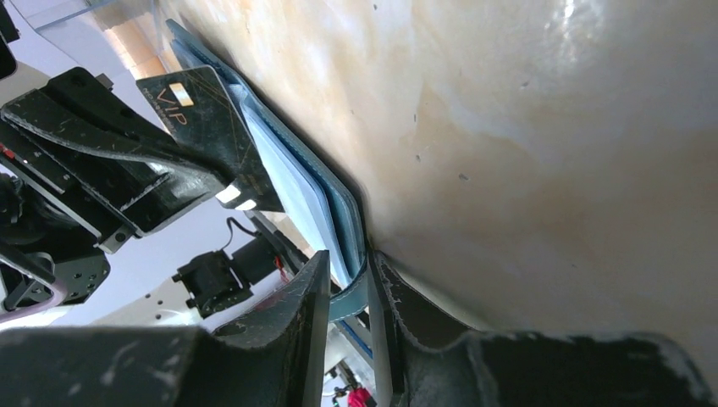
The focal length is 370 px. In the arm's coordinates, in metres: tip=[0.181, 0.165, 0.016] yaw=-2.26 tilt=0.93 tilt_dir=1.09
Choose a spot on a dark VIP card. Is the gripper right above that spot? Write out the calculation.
Dark VIP card: at (185, 93)
Where the gripper would land: (351, 255)
Error right in the picture ≈ -0.102 m
Error up in the picture ≈ 0.021 m
Picture right, in the arm's axes = (cos(yaw), sin(yaw)) = (cos(-2.26), sin(-2.26)) = (-0.636, -0.772)
Picture up, in the arm's axes = (-sin(yaw), cos(yaw)) = (0.772, -0.636)
Move = error right × picture right + error up × picture up = -0.102 × (-0.636, -0.772) + 0.021 × (0.772, -0.636) = (0.081, 0.065) m
New position = tip + move = (0.181, 0.165) + (0.081, 0.065) = (0.262, 0.230) m
Length of the move = √(0.081² + 0.065²) = 0.104 m
Lined up (within 0.02 m)? 0.104 ≥ 0.02, so no
